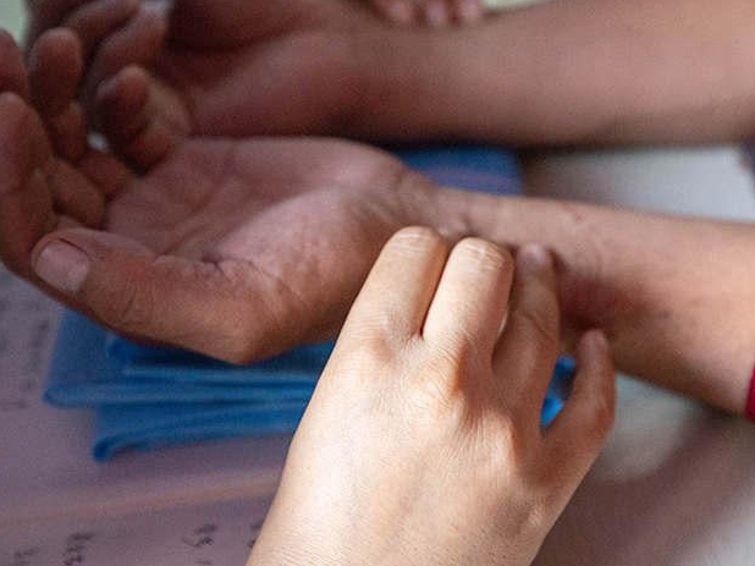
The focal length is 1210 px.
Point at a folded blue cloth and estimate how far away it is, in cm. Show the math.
Pixel: (216, 385)
Opposite edges: (55, 404), (517, 190)
Size in the image = √((517 − 55)² + (404 − 190)²) = 509 px
True size ≈ 19.0 cm
Distance = focal length × true size / size in the image = 1210 × 19.0 / 509 = 45.2 cm
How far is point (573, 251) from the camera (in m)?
0.51
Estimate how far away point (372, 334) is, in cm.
41.3
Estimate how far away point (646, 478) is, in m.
0.46
